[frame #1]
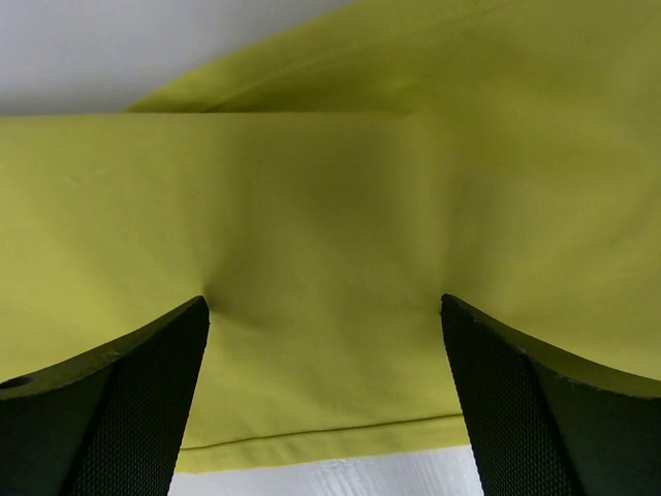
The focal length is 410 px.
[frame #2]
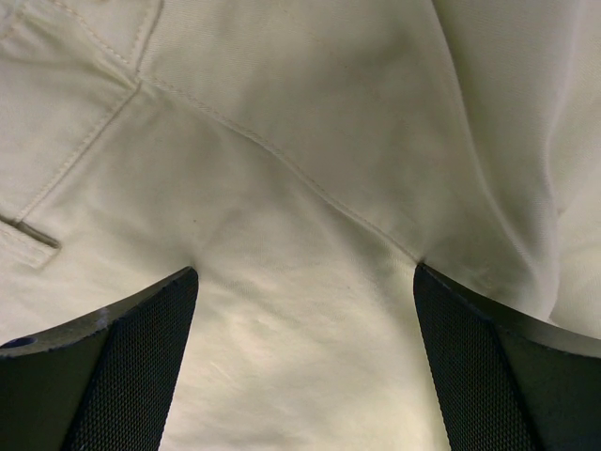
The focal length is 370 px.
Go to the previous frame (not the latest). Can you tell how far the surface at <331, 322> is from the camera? 0.151 m
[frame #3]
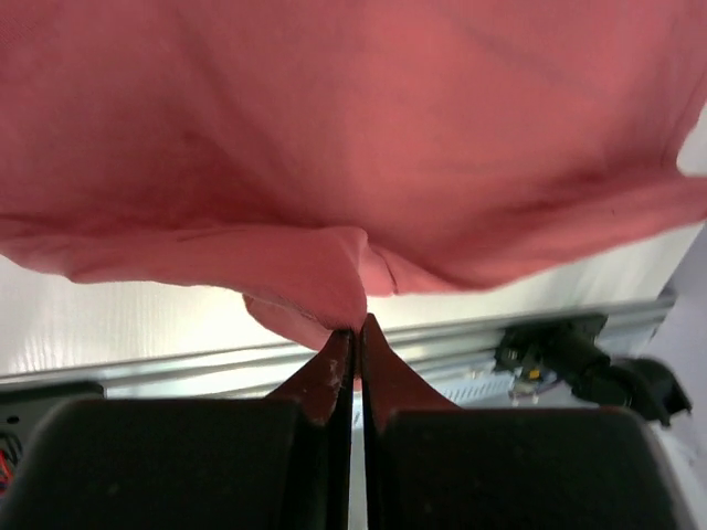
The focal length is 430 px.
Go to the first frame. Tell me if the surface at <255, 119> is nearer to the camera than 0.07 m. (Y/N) N
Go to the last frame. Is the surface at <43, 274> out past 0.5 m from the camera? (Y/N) N
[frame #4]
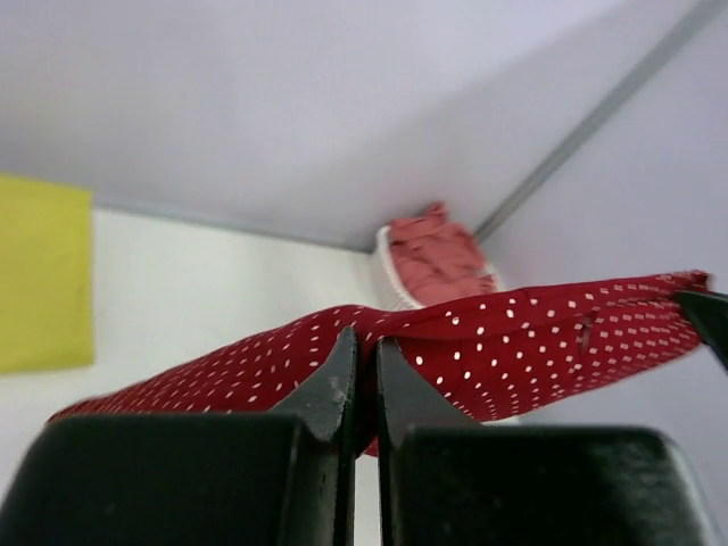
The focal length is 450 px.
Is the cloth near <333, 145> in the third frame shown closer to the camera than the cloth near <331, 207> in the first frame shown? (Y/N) N
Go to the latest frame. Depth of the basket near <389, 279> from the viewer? 0.883 m
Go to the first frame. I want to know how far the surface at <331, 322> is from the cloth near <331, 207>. 0.044 m
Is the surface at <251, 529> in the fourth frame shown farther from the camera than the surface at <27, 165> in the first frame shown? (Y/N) N
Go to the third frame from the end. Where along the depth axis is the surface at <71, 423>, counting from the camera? 0.072 m
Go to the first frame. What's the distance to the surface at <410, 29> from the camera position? 0.122 m
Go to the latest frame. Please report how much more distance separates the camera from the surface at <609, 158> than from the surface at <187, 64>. 0.294 m
